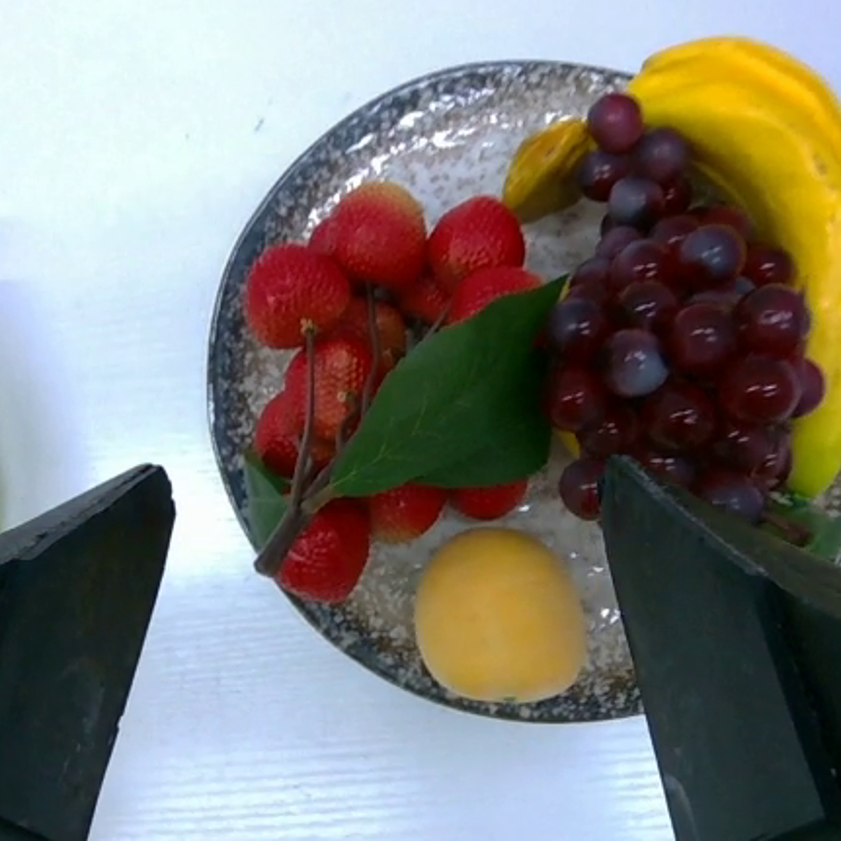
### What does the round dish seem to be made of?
Glazed ceramic

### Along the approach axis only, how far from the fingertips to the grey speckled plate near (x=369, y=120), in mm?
228 mm

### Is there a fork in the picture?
No, there is no fork in view.

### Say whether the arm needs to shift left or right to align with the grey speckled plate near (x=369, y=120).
left

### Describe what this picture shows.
A speckled plate on a white surface holds red bumpy fruit with a green leaf, dark grapes, yellow bananas and a round orange-yellow fruit, with two dark gripper fingers at the lower edges.

